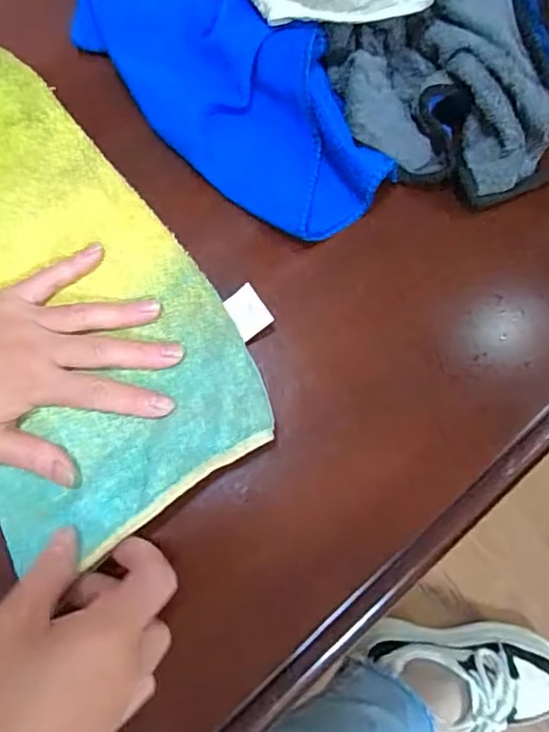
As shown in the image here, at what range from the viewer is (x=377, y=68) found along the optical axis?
35.8 cm

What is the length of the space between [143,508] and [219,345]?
0.098 metres

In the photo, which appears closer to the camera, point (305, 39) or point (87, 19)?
point (305, 39)

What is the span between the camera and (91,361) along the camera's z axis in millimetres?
326

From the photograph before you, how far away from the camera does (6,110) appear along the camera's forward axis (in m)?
0.358

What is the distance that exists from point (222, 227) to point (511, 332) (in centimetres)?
19.7

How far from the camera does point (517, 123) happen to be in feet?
1.126

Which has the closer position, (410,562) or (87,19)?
(410,562)

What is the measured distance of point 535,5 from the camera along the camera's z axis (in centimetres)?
35.4

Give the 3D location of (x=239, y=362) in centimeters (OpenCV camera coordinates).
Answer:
(-2.1, -0.3, 32.8)

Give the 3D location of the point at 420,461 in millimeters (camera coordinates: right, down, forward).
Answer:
(85, 55, 350)

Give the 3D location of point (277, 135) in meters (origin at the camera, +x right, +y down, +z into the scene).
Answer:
(0.002, -0.149, 0.355)

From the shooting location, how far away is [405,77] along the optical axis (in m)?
0.375

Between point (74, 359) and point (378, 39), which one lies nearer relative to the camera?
point (74, 359)

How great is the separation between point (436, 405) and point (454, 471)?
3.9 cm

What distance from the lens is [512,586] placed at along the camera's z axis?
2.624 ft

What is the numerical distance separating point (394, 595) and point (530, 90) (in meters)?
0.307

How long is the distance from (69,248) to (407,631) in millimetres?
630

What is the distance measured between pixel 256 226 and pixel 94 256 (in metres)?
0.107

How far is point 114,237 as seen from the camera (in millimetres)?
344

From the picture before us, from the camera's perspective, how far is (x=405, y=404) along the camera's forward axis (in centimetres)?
35.7
